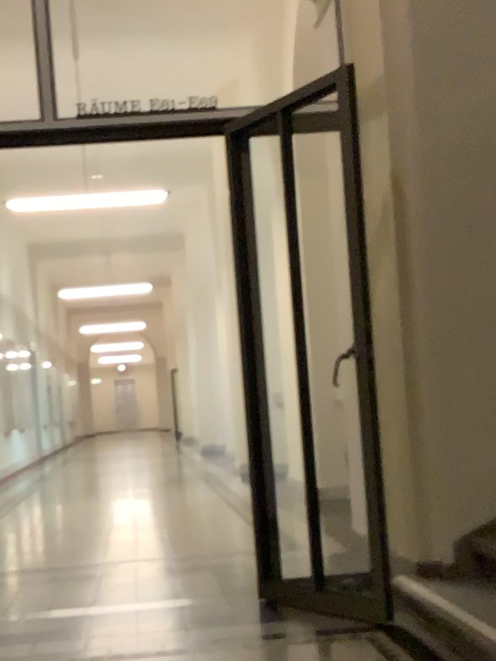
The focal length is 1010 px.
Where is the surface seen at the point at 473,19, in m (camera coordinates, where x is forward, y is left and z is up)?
(4.17, -0.88, 1.21)

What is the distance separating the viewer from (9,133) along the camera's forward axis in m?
4.59

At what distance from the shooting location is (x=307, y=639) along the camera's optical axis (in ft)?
11.8

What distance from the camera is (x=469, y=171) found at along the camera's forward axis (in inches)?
162

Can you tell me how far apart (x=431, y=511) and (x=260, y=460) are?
84cm

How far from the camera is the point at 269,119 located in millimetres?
4398

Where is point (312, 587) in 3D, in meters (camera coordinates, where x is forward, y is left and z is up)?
(4.20, -0.27, -1.08)

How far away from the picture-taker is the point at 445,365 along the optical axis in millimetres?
4082

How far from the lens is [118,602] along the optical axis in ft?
14.2

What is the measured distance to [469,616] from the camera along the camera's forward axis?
10.3 feet

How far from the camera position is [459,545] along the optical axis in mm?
4063

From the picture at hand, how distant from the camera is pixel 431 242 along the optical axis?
4.11 m

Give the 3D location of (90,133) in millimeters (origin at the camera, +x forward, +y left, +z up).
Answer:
(4620, 711, 883)

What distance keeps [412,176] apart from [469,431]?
1.03 m
